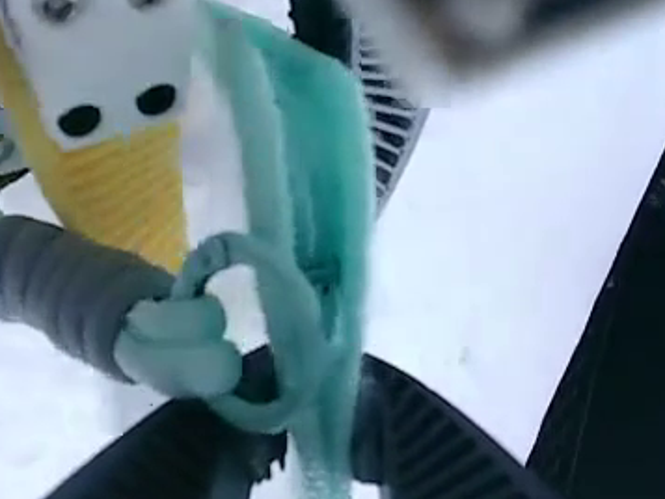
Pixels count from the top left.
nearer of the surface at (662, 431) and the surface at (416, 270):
surface at (416, 270)
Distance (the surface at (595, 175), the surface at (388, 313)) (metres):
0.171
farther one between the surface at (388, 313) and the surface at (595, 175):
surface at (595, 175)
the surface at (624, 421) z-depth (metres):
0.739
